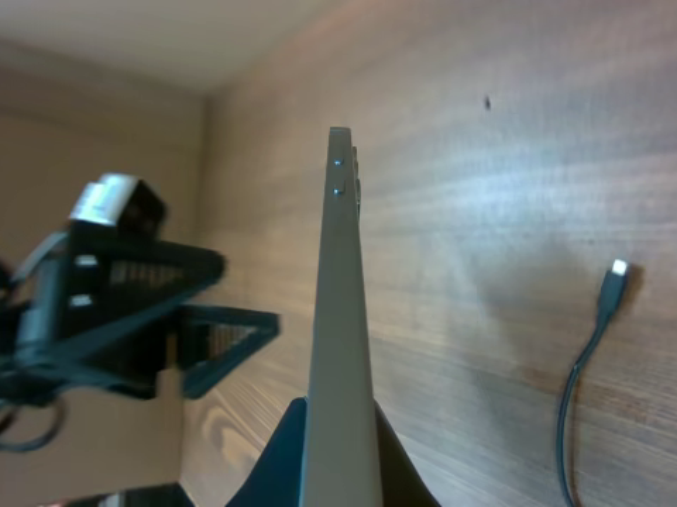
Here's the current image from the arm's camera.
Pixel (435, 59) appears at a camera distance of 0.412 m.
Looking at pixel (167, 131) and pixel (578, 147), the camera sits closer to pixel (578, 147).
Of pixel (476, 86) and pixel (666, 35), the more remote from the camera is pixel (476, 86).
